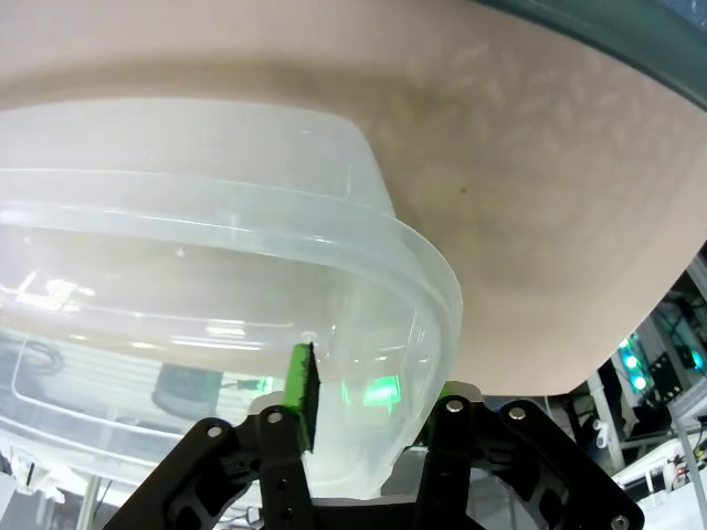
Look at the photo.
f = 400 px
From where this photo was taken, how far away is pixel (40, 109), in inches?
5.3in.
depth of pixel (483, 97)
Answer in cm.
14.2cm.
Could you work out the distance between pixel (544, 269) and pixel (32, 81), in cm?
27.9cm.
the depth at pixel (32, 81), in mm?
123mm.
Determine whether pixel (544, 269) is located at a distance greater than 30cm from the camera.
No.
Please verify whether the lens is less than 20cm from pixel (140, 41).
Yes.
